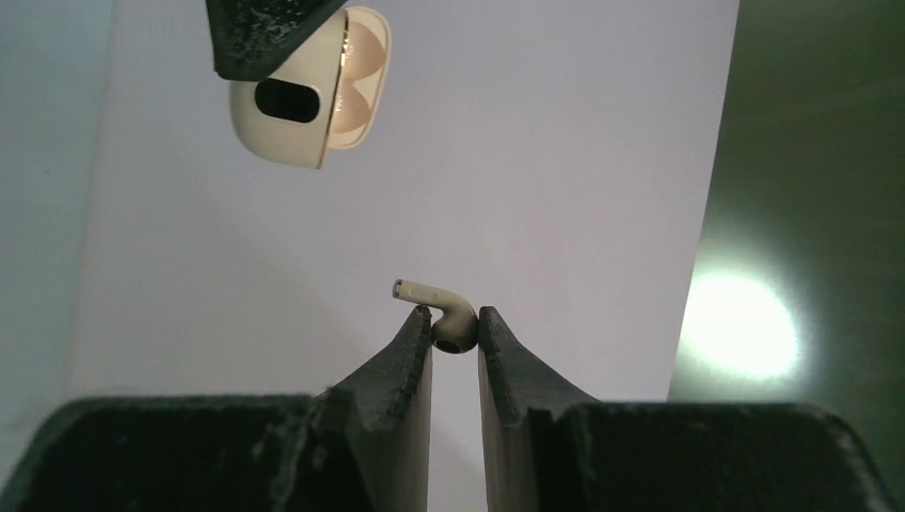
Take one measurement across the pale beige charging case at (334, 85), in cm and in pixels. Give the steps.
Actual span ≈ 6.0 cm
Opposite edges: (246, 145), (389, 49)
Apparent span = √((389 - 246)² + (145 - 49)²) = 172 px
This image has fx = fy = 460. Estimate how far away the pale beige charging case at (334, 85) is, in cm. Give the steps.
Distance = focal length · actual span / apparent span = 460 · 6.0 / 172 = 16.0 cm
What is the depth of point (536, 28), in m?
0.704
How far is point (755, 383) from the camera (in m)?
1.299
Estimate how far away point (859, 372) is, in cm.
132.7
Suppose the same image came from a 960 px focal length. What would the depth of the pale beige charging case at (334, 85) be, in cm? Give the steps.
Distance = focal length · actual span / apparent span = 960 · 6.0 / 172 = 33.5 cm
